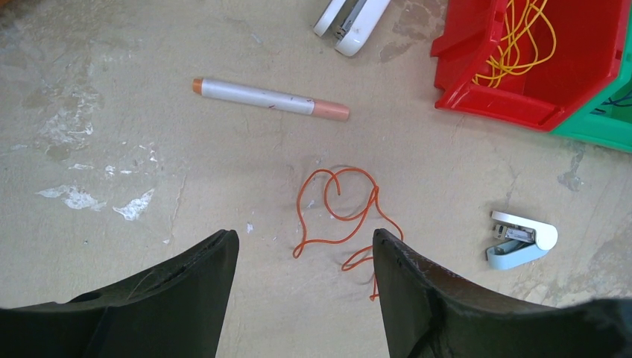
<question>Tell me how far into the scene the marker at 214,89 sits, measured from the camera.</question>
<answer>approx. 23.8 centimetres</answer>
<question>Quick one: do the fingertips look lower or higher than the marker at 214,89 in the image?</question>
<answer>lower</answer>
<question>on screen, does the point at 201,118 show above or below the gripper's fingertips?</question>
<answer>above</answer>
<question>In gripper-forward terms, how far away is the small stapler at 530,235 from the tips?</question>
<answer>approx. 8.9 centimetres</answer>
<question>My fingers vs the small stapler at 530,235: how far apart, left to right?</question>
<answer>21.3 centimetres right</answer>
